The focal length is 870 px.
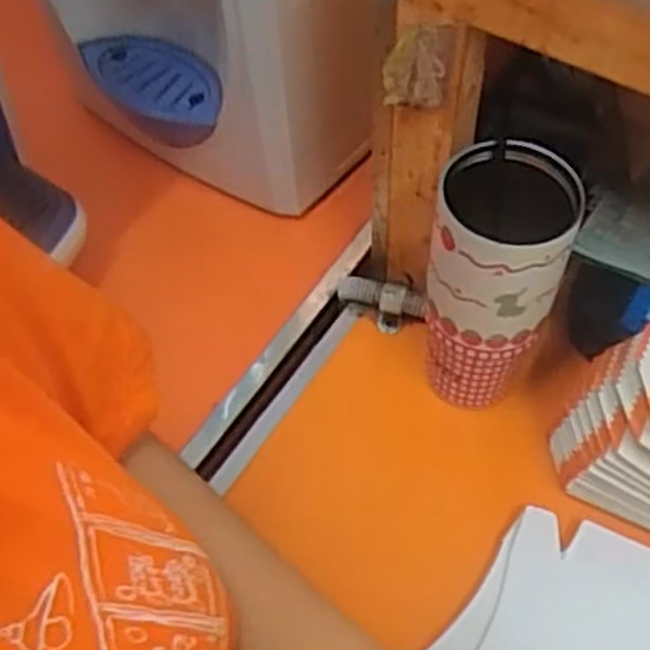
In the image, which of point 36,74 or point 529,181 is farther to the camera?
point 36,74

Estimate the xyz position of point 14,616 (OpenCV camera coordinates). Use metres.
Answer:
(-0.084, 0.079, 0.248)

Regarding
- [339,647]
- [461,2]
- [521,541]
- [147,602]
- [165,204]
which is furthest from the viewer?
[165,204]

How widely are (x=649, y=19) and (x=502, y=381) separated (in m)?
0.298

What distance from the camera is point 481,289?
0.543 metres

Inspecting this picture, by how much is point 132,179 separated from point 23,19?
170mm

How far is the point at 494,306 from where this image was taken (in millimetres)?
553

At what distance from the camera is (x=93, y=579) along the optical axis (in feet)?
0.885

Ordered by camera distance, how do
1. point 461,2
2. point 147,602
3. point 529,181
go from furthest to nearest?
point 529,181, point 461,2, point 147,602

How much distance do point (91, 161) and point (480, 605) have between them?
20.88 inches

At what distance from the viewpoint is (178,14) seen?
0.726 m

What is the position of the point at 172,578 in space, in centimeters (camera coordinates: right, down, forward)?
(-5.0, 8.3, 29.6)

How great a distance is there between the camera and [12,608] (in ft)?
0.814

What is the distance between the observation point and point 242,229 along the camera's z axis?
32.85 inches

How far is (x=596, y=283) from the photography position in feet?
2.569

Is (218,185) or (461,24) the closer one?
(461,24)

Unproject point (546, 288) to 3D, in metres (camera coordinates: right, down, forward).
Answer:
(0.142, -0.024, 0.549)

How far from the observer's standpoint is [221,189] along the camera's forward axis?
0.835 m

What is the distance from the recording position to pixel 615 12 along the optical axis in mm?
448

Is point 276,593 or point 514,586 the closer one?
point 276,593

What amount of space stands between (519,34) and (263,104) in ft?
0.965

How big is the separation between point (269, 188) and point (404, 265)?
0.183 meters

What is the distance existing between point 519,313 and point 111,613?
1.181 feet
